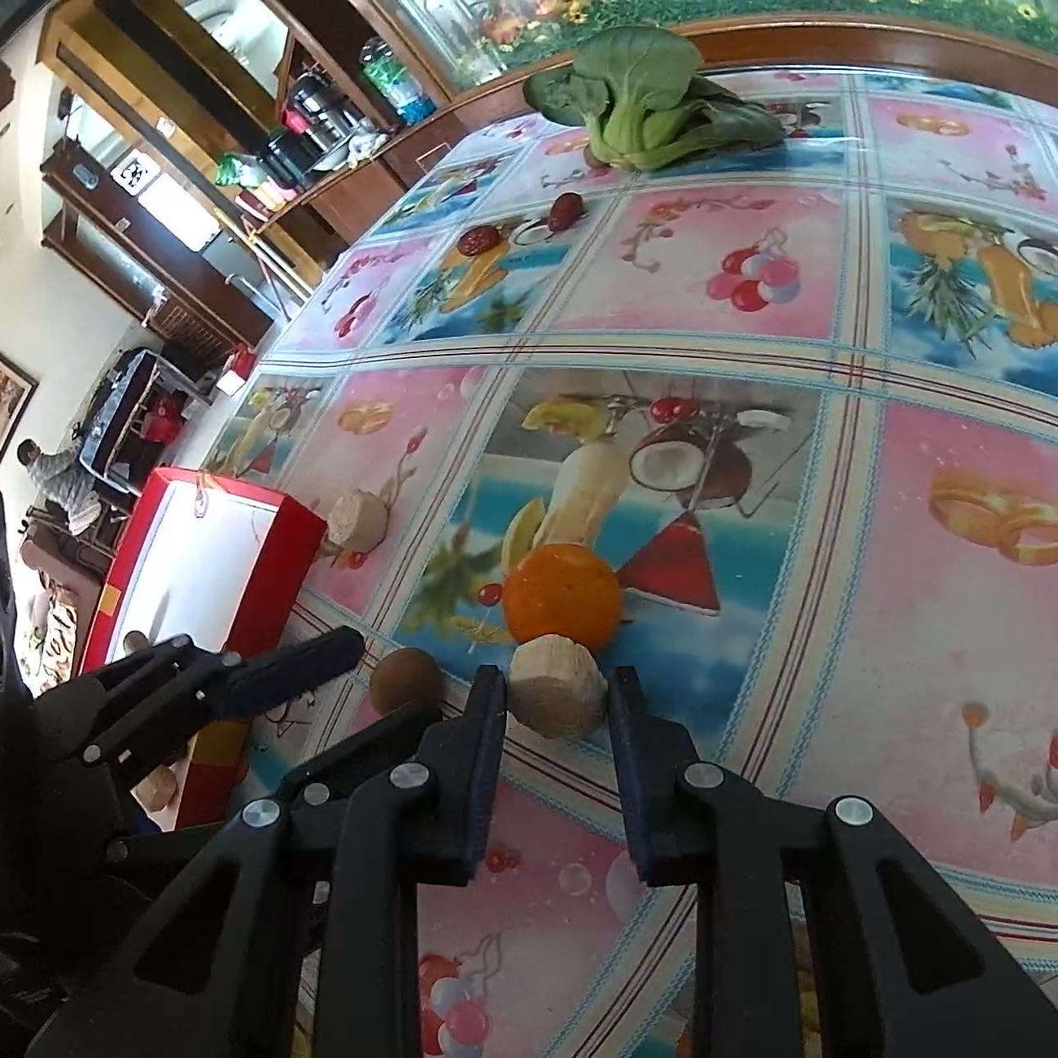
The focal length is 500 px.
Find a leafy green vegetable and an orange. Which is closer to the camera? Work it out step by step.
Leafy green vegetable: pixel (658, 130), depth ≈ 21.8 cm
Orange: pixel (559, 589), depth ≈ 12.9 cm
Compare the depths: 12.9 < 21.8
Closer: orange
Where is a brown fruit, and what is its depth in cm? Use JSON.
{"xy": [568, 207], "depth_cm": 24.6}
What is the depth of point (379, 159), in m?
1.00
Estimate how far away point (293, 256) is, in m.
1.62
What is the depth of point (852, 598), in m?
0.12
